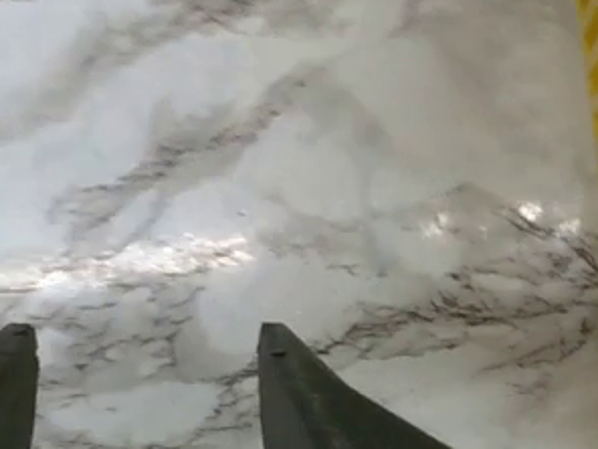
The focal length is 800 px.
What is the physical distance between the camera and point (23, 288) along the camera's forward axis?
1.092 feet

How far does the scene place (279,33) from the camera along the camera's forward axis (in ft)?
1.070

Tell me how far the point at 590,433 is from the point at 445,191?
10.3 cm

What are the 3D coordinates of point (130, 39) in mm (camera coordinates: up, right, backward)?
(79, -72, -333)

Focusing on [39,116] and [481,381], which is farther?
[39,116]

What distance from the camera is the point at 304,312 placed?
1.048 ft

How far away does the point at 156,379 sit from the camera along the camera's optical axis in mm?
324

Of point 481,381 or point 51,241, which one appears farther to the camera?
point 51,241

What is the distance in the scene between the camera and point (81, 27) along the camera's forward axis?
1.101 ft

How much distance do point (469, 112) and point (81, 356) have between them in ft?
0.609

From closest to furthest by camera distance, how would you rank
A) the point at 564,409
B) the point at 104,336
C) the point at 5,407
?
1. the point at 5,407
2. the point at 564,409
3. the point at 104,336

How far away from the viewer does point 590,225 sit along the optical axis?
0.310 m

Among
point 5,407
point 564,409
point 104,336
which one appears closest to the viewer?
point 5,407

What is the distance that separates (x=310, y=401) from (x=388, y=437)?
0.014m

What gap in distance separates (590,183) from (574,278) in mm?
35

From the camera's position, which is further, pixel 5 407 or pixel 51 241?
pixel 51 241

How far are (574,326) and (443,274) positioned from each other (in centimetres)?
5.0

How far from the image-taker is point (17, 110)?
33.7 centimetres

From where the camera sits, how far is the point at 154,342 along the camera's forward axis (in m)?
0.325

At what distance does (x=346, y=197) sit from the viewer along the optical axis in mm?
320

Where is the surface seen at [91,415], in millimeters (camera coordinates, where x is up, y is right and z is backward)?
(-81, -88, -327)

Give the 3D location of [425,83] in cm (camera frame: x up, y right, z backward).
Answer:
(5.4, 4.8, -31.9)

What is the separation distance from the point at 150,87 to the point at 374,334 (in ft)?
0.448
